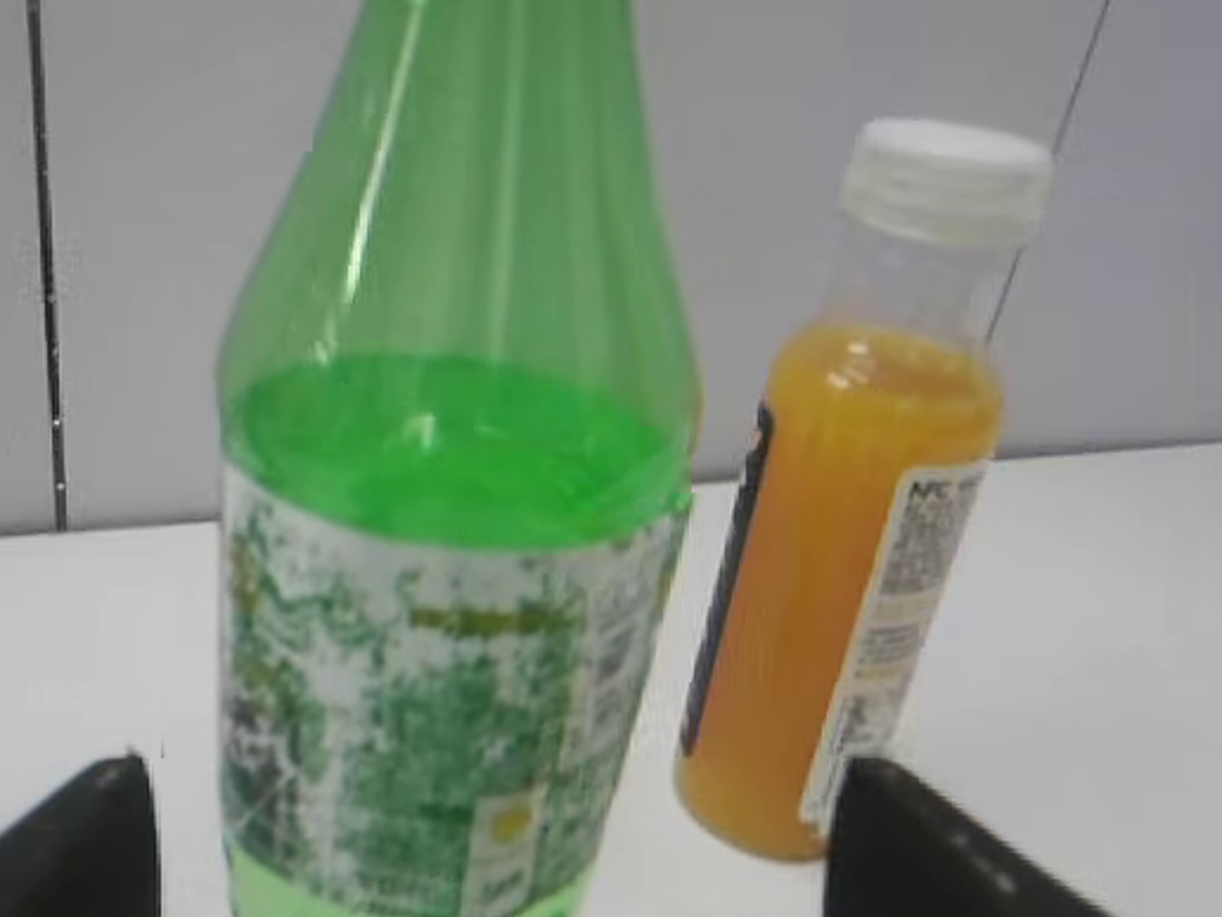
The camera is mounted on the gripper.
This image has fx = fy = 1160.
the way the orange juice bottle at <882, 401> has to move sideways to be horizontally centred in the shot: left.
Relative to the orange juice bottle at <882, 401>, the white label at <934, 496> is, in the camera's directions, 1.6 centimeters right, 2.2 centimeters down and 0.9 centimeters forward.
